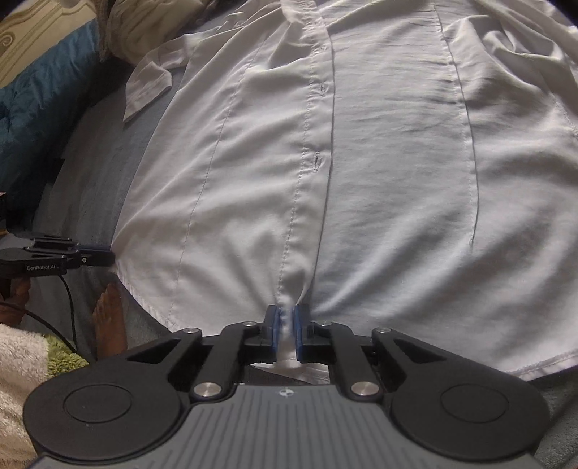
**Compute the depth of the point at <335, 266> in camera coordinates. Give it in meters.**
0.160

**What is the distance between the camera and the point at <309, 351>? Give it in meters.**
0.093

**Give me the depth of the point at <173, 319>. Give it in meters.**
0.200

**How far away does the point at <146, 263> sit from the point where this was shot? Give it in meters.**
0.229

